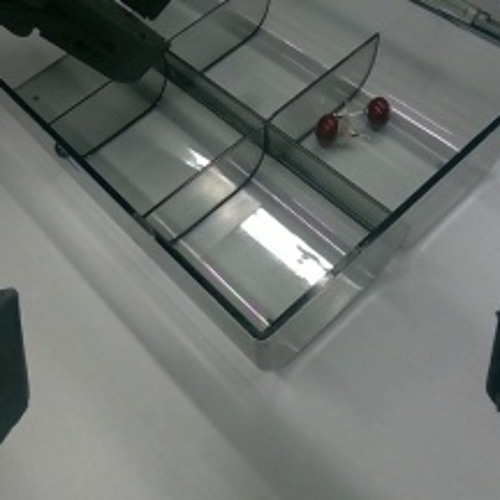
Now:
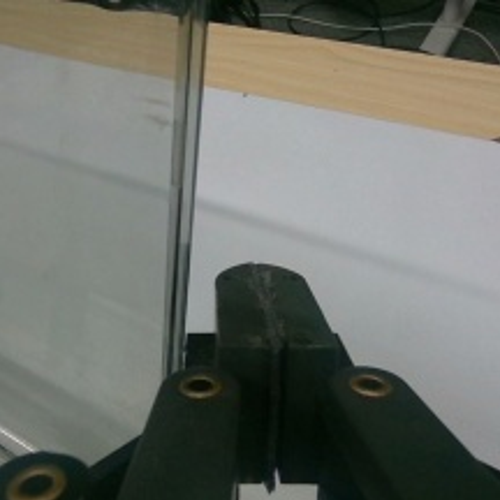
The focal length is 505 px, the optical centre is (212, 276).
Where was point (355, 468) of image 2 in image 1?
on the gripper
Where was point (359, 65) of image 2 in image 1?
out of view
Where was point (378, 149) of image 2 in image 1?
out of view
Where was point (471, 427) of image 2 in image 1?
out of view
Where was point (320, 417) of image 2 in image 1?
on the gripper
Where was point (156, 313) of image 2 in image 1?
out of view
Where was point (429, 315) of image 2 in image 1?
out of view
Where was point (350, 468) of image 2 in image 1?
on the gripper
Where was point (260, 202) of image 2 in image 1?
out of view
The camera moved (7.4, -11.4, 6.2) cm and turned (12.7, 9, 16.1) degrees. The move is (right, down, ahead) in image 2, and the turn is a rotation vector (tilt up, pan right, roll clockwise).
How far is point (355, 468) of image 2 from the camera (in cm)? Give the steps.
In image 1: it moves with the camera, so can't triangulate
Depth by eye ≈ 6.2 cm
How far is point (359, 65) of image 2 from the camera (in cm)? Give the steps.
In image 1: out of view, so can't triangulate
Depth by eye ≈ 31.8 cm
